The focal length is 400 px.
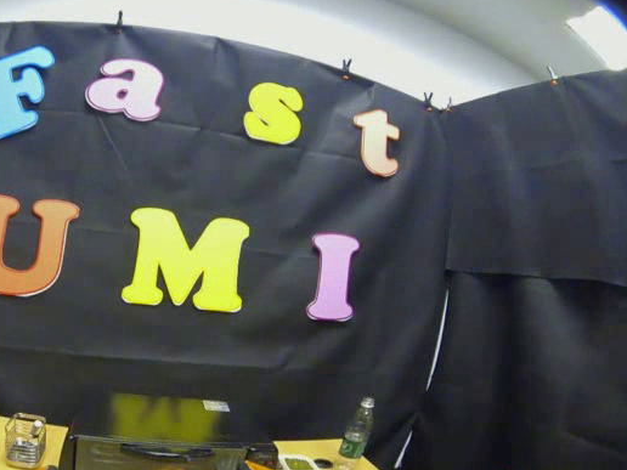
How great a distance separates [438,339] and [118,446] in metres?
1.084

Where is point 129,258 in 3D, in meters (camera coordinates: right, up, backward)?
(-0.453, -0.058, -0.884)

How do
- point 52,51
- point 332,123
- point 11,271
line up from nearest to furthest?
point 11,271
point 52,51
point 332,123

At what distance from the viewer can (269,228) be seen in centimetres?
109.1

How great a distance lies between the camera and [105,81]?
904mm

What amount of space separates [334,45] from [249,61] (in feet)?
1.316

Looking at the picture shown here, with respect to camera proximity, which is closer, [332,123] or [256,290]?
[256,290]

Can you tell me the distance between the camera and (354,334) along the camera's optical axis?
1126mm

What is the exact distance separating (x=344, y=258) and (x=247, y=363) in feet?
1.465

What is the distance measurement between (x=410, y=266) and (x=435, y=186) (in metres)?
0.349

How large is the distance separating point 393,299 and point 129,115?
0.965m

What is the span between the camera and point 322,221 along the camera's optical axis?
3.826ft

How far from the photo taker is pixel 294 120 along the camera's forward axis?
1.173m

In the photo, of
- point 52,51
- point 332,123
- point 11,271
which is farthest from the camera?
point 332,123

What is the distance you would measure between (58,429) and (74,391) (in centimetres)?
13.3

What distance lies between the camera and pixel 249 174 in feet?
3.558

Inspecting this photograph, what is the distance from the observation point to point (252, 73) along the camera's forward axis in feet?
3.726

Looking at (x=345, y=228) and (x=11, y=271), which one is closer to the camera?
(x=11, y=271)

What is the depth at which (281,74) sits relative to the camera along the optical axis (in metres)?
1.189

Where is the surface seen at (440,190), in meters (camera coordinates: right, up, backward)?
(0.465, 0.193, -1.336)

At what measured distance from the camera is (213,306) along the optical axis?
3.186 ft

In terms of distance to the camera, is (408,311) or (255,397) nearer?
(255,397)

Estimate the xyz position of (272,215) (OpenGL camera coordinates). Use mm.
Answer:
(-113, 62, -1103)
